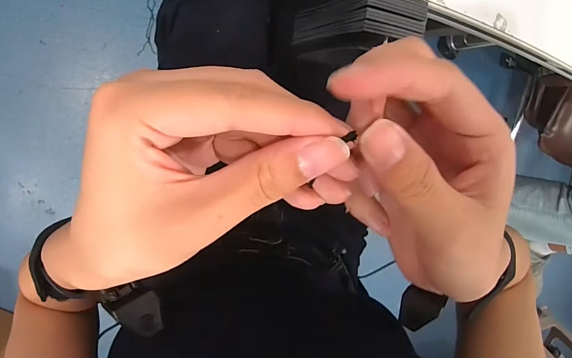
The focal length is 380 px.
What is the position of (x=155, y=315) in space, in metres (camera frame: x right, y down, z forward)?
(-0.080, 0.090, 0.223)

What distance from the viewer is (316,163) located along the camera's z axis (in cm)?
12.4

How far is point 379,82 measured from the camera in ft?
0.377

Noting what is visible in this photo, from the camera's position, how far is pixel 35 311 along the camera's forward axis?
24.8 centimetres

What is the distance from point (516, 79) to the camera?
1056mm

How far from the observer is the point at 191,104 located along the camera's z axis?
110 millimetres

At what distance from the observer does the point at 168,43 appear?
462 millimetres

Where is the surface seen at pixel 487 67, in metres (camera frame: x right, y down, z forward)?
(0.618, -0.307, 1.001)

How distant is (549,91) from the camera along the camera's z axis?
635mm

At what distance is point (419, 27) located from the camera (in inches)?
6.17

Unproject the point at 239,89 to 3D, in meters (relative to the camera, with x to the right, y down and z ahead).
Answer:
(-0.014, -0.028, 0.115)

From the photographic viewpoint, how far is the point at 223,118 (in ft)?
0.376
